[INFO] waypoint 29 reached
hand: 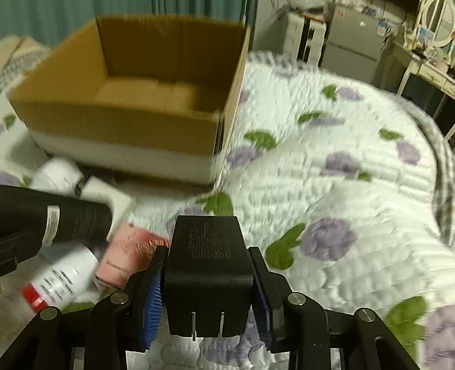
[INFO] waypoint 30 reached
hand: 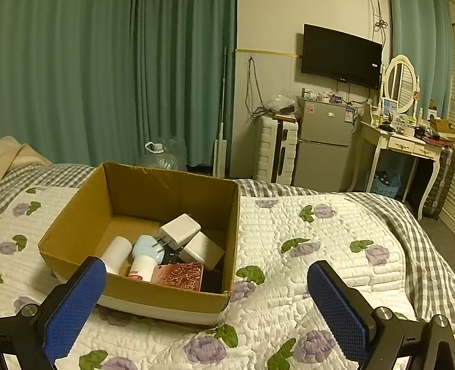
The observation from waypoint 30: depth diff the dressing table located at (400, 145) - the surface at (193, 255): 116.1 cm
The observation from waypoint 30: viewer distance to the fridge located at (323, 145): 167.9 cm
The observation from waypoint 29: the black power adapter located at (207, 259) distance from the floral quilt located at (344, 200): 15.2 cm
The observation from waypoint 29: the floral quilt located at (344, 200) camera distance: 19.9 cm
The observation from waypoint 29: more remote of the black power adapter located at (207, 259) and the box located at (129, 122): The box
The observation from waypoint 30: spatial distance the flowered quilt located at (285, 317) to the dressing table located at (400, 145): 181.2 cm
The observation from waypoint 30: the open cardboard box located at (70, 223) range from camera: 26.8 cm
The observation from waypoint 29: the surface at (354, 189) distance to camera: 20.9 cm
